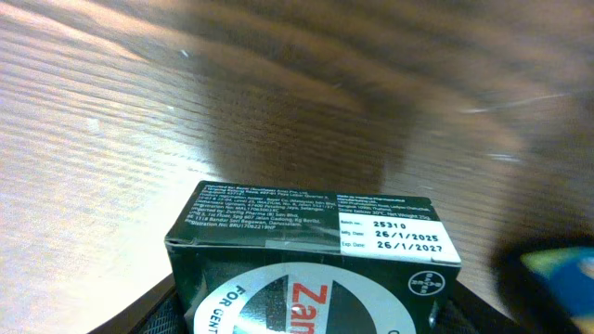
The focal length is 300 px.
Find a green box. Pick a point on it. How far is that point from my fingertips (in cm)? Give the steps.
Where the fingertips would meet: at (296, 274), depth ≈ 9.5 cm
Green box: at (300, 261), depth ≈ 6.1 cm
Forward = object depth − fingertip depth = 6.1 − 9.5 = -3.4 cm
Right of the fingertips ≈ 0.1 cm
Down from the fingertips ≈ -1.5 cm
Distance = √(forward² + right² + down²) = √((-3.4)² + 0.1² + (-1.5)²) = 3.7 cm
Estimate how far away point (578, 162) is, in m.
0.108
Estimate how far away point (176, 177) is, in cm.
11.7
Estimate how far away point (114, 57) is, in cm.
9.8
